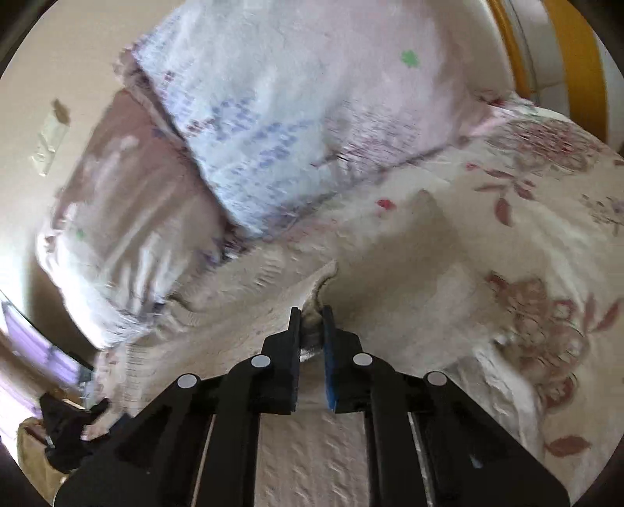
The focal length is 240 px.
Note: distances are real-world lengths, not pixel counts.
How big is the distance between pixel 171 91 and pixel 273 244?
0.256m

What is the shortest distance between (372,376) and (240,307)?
8.53 inches

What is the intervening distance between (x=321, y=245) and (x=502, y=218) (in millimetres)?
186

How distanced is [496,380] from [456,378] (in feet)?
0.086

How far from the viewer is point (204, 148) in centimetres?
26.2

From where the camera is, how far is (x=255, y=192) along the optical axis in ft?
0.947

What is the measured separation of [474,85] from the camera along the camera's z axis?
285 mm

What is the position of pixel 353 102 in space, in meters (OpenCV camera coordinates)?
(0.047, -0.166, 0.223)

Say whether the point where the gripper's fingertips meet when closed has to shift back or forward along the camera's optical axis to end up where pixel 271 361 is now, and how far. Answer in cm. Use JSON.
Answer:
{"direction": "back", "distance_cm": 5.0}

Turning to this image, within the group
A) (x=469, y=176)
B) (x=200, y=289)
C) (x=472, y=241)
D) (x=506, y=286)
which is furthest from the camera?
(x=200, y=289)

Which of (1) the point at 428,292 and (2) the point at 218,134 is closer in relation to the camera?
(1) the point at 428,292

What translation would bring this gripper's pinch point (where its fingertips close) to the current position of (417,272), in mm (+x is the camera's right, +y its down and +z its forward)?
(75, -23, 30)

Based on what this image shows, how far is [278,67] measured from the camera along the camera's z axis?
0.660ft

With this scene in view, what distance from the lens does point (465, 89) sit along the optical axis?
0.754 feet

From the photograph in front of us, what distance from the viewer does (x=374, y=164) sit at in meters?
0.279

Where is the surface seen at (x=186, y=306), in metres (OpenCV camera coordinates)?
(-0.186, 0.080, 0.319)

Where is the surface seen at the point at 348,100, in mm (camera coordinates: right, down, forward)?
(41, -167, 222)

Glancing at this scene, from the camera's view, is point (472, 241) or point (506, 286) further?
point (472, 241)

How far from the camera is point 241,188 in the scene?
0.943ft

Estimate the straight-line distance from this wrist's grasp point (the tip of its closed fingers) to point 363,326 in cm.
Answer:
4.7

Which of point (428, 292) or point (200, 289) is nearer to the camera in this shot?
point (428, 292)

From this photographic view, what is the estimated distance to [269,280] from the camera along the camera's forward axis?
264mm

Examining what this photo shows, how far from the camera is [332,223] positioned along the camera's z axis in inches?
11.02

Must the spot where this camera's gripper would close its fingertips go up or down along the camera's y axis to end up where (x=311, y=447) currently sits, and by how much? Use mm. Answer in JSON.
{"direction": "down", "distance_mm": 94}

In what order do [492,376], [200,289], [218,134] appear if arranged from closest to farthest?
[492,376] < [218,134] < [200,289]

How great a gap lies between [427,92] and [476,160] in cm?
10.0
